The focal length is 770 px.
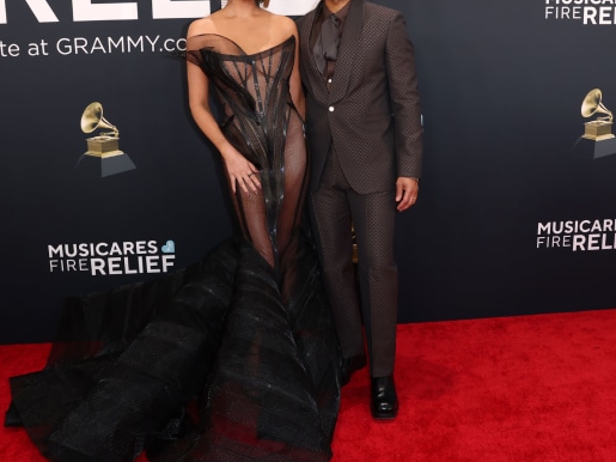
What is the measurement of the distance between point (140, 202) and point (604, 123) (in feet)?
7.57

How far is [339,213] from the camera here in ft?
10.2

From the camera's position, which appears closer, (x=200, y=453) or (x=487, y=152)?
(x=200, y=453)

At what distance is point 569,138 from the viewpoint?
3834 millimetres

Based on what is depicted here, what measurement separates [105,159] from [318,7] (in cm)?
126

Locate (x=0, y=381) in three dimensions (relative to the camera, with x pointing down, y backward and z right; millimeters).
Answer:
(653, -3365, -1338)

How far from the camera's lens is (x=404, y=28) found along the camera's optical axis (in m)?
2.89

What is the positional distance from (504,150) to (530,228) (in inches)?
17.2

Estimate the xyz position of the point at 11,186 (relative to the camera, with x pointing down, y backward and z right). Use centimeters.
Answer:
(-21, -356, -138)

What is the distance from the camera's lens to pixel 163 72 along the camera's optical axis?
11.4ft

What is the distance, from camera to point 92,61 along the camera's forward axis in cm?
343

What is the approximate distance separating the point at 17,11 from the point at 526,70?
2363 millimetres

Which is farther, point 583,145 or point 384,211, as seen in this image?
point 583,145

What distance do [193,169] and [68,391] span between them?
1157 millimetres

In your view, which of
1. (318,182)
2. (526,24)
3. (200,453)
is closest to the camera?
(200,453)

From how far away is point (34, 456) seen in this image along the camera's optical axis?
9.07 ft

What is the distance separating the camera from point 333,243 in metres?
3.15

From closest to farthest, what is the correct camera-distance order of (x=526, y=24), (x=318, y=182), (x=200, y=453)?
(x=200, y=453)
(x=318, y=182)
(x=526, y=24)

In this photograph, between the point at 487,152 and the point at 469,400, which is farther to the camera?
the point at 487,152

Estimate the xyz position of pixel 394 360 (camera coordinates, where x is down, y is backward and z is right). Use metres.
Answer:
(0.52, -3.11, 0.34)

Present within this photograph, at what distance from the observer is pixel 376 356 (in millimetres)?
3078

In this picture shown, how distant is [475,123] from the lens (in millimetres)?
3716

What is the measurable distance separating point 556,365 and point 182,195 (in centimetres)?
187
